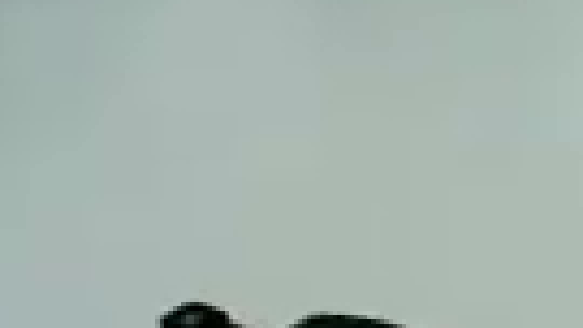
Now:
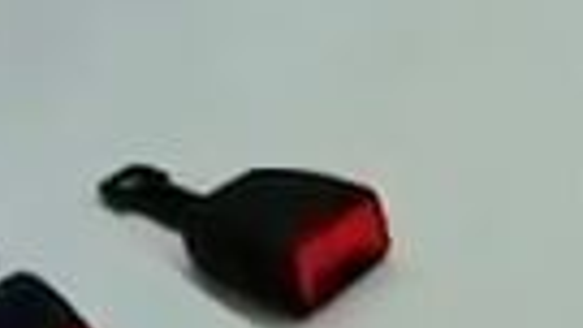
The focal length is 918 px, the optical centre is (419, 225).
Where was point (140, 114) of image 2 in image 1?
[182, 249]
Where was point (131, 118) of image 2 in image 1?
[174, 253]
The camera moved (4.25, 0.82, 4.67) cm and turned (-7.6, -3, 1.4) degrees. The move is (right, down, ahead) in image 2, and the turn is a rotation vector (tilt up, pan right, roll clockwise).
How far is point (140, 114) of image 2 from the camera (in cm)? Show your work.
Match in image 1: (182, 249)
Lens distortion: too large to triangulate
Depth by eye ≈ 49.8 cm
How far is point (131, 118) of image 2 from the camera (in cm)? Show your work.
Match in image 1: (174, 253)
Lens distortion: too large to triangulate
Depth by eye ≈ 49.5 cm
